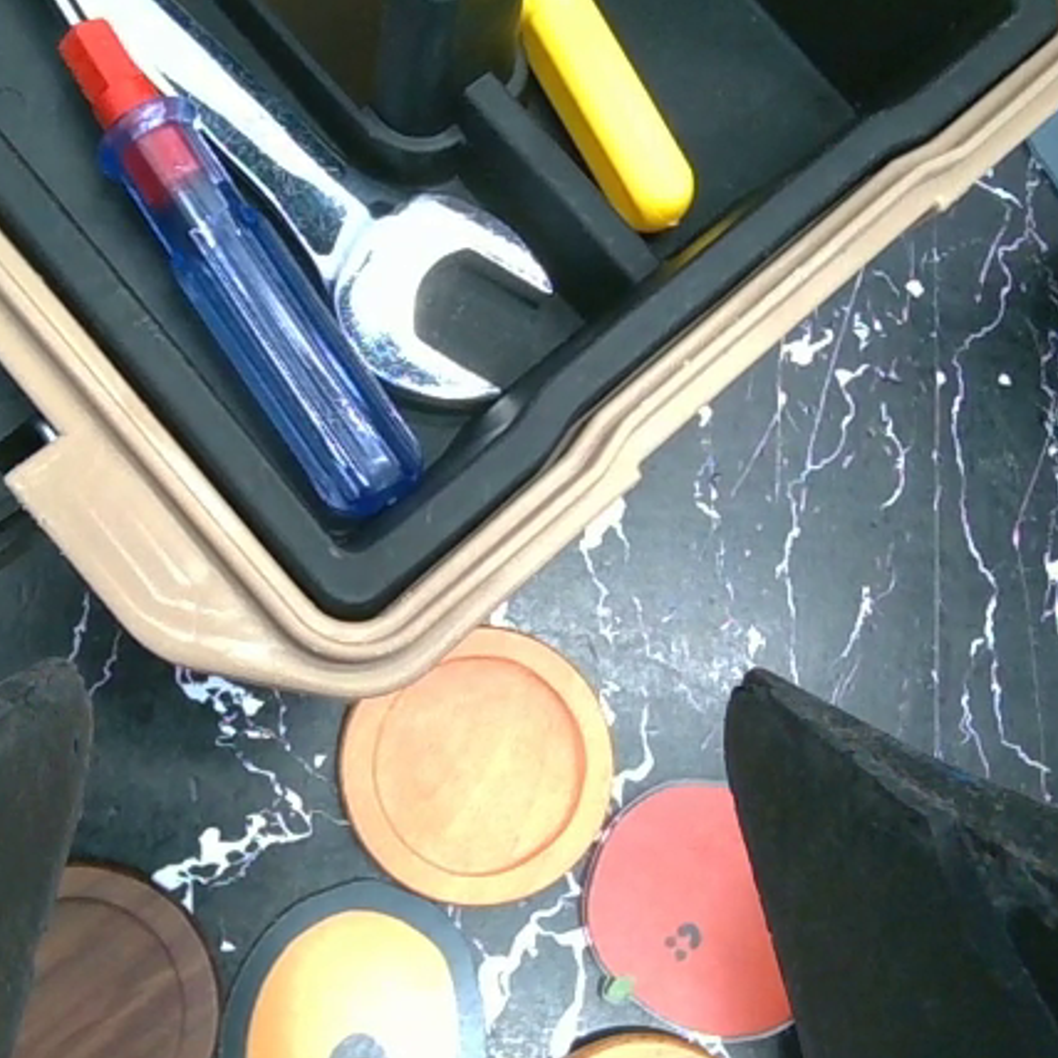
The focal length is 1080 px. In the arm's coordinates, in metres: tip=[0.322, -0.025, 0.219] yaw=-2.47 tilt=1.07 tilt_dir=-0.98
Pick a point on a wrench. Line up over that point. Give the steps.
Wrench: pixel (377, 253)
Spot straight below the gripper: (378, 696)
Offset right in the picture ≈ 0.003 m
Offset up in the picture ≈ 0.099 m
Picture right, in the arm's axes = (cos(yaw), sin(yaw)) = (cos(-2.47), sin(-2.47)) = (-0.783, -0.622)
Picture up, in the arm's axes = (-sin(yaw), cos(yaw)) = (0.622, -0.783)
Move = offset right × picture right + offset up × picture up = 0.003 × (-0.783, -0.622) + 0.099 × (0.622, -0.783) = (0.059, -0.079) m
New position = tip + move = (0.322, -0.025) + (0.059, -0.079) = (0.381, -0.104) m
Distance to move = √(0.059² + (-0.079)²) = 0.099 m
Lined up already (within 0.02 m)? 0.099 ≥ 0.02, so no
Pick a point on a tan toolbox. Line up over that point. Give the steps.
Tan toolbox: pixel (152, 526)
Spot straight below the gripper: (378, 696)
Offset right in the picture ≈ -0.038 m
Offset up in the picture ≈ 0.028 m
Picture right, in the arm's axes = (cos(yaw), sin(yaw)) = (cos(-2.47), sin(-2.47)) = (-0.783, -0.622)
Picture up, in the arm's axes = (-sin(yaw), cos(yaw)) = (0.622, -0.783)
Move = offset right × picture right + offset up × picture up = -0.038 × (-0.783, -0.622) + 0.028 × (0.622, -0.783) = (0.047, 0.002) m
New position = tip + move = (0.322, -0.025) + (0.047, 0.002) = (0.369, -0.023) m
Distance to move = √(0.047² + 0.002²) = 0.047 m
Lined up already (within 0.02 m)? 0.047 ≥ 0.02, so no
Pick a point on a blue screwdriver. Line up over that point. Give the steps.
Blue screwdriver: pixel (343, 427)
Spot straight below the gripper: (378, 696)
Offset right in the picture ≈ -0.005 m
Offset up in the picture ≈ 0.056 m
Picture right, in the arm's axes = (cos(yaw), sin(yaw)) = (cos(-2.47), sin(-2.47)) = (-0.783, -0.622)
Picture up, in the arm's axes = (-sin(yaw), cos(yaw)) = (0.622, -0.783)
Move = offset right × picture right + offset up × picture up = -0.005 × (-0.783, -0.622) + 0.056 × (0.622, -0.783) = (0.039, -0.041) m
New position = tip + move = (0.322, -0.025) + (0.039, -0.041) = (0.361, -0.066) m
Distance to move = √(0.039² + (-0.041)²) = 0.057 m
Lined up already (within 0.02 m)? 0.057 ≥ 0.02, so no
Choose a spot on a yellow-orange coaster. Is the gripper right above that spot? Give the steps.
Yellow-orange coaster: pixel (474, 754)
Spot straight below the gripper: (378, 696)
Offset right in the picture ≈ 0.050 m
Offset up in the picture ≈ -0.008 m
Picture right, in the arm's axes = (cos(yaw), sin(yaw)) = (cos(-2.47), sin(-2.47)) = (-0.783, -0.622)
Picture up, in the arm's axes = (-sin(yaw), cos(yaw)) = (0.622, -0.783)
Move = offset right × picture right + offset up × picture up = 0.050 × (-0.783, -0.622) + (-0.008) × (0.622, -0.783) = (-0.044, -0.025) m
New position = tip + move = (0.322, -0.025) + (-0.044, -0.025) = (0.278, -0.050) m
Distance to move = √((-0.044)² + (-0.025)²) = 0.051 m
Lined up (within 0.02 m)? 0.051 ≥ 0.02, so no
